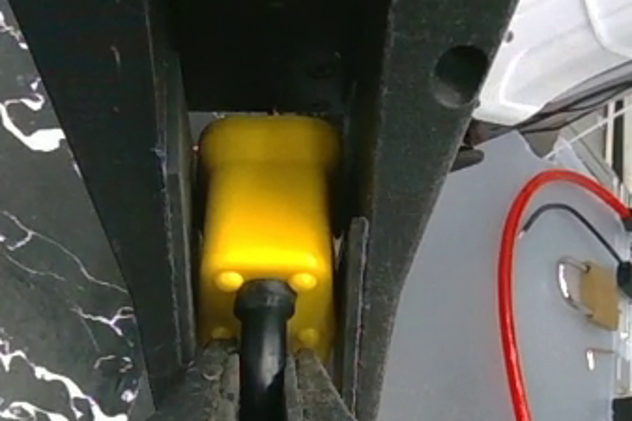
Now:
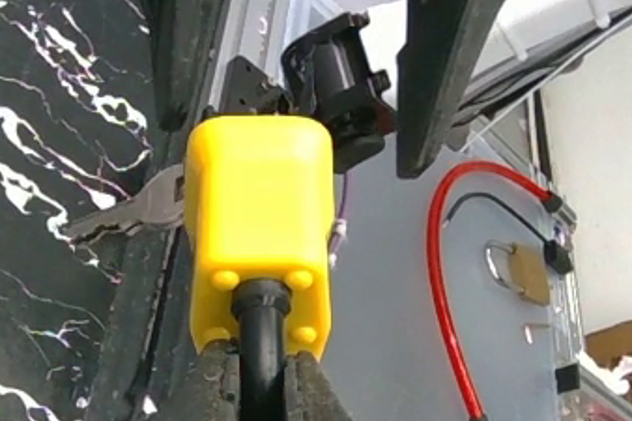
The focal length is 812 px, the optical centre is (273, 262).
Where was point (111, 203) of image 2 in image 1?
hidden
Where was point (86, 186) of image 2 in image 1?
hidden
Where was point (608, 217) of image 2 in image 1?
out of view
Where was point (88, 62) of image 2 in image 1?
hidden
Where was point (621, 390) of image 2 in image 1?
out of view
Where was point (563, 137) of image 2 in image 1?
out of view
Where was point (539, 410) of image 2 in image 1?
out of view
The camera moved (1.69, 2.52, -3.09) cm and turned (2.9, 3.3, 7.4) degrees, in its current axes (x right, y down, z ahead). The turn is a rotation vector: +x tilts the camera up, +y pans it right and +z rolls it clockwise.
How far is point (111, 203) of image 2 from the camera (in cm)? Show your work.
Same point in image 1: hidden, so can't triangulate
Depth by eye ~ 52.6 cm
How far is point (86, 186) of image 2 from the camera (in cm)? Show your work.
Same point in image 1: hidden, so can't triangulate
Depth by eye ~ 51.6 cm
